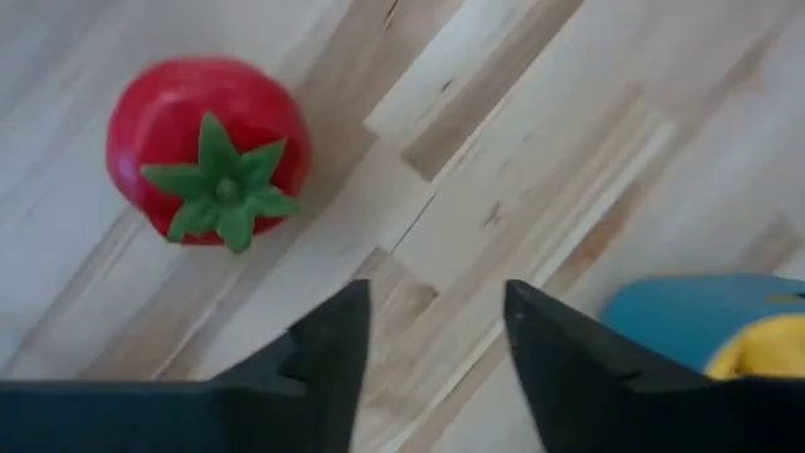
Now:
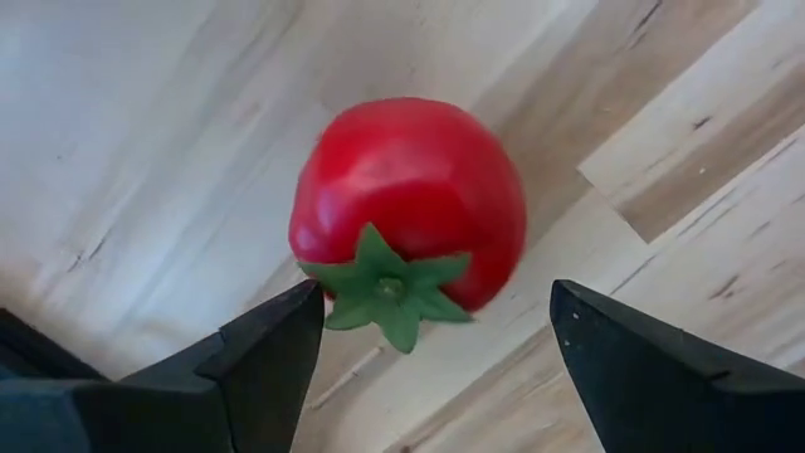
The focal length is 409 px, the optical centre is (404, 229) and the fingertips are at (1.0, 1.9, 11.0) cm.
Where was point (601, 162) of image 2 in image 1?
[381, 117]
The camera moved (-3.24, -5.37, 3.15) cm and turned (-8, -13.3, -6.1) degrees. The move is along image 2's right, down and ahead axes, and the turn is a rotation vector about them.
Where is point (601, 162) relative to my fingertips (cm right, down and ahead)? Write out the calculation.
Same point in image 1: (381, 117)
Lens distortion: small
Corrected for the turn = (381, 117) rotated by (8, 13.3, 6.1) degrees = (494, 53)
Shift in y = 53 - 162 = -109 px
Pixels from centre = 53 - 229 = -176 px
Depth = (focal length × move down - pixels from centre × move ahead) / shift = (409 × (-5.37) - (-176) × 3.15) / (-109) = (-2196.33 - (-554.4)) / (-109) = -1641.93 / (-109) = 15.1 cm
Right of the camera = (x - centre x) × depth / focal length = (601 - 404) × 15.1 / 409 = 7.3 cm
Down from the camera = (y - centre y) × depth / focal length = (162 - 229) × 15.1 / 409 = -2.5 cm
From the fingertips = (right, down, depth) - fingertips = (7.3, -2.5, 15.1) - (1.0, 1.9, 11.0) = (6.3, -4.4, 4.1) cm
Between the fingers? no
